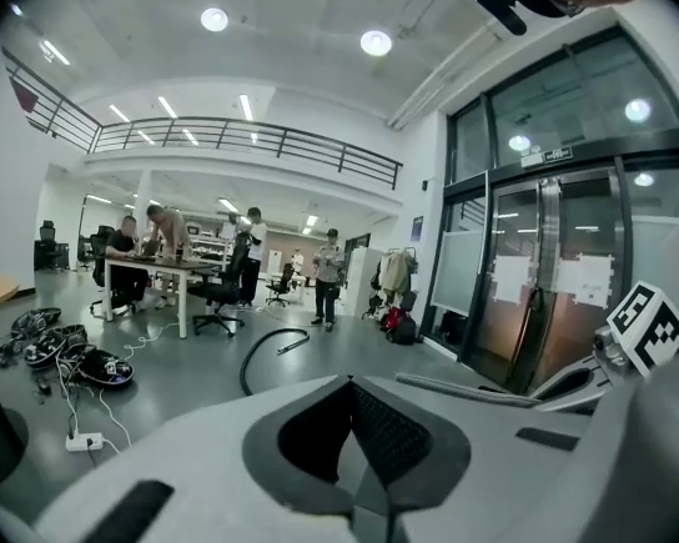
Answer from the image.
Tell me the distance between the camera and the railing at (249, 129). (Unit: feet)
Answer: 11.0
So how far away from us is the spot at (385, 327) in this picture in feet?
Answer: 10.5
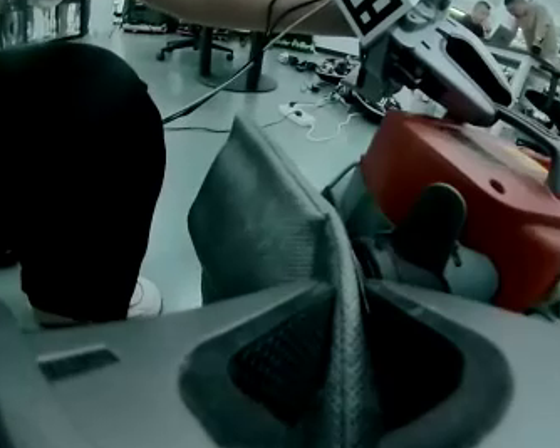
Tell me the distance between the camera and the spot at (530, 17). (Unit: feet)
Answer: 3.7
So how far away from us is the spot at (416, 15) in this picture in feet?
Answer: 0.5
